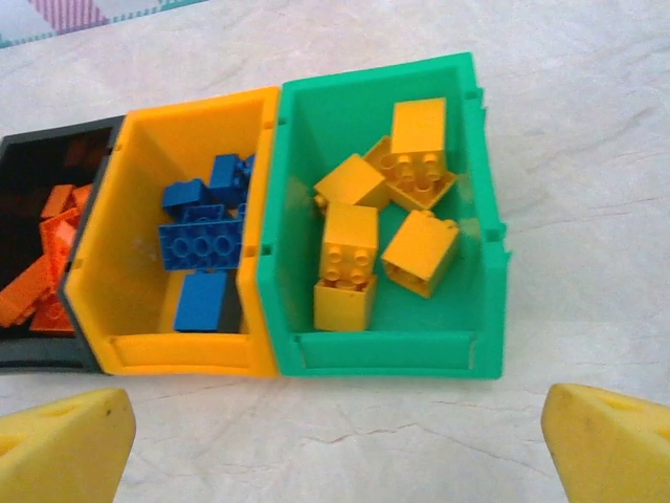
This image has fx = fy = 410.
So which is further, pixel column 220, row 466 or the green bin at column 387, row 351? pixel column 220, row 466
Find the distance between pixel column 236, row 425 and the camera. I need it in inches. 10.3
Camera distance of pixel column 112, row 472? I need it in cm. 8.6
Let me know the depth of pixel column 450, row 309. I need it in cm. 25.6
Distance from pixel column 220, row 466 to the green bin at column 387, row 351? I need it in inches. 5.2
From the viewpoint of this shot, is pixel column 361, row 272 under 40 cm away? yes
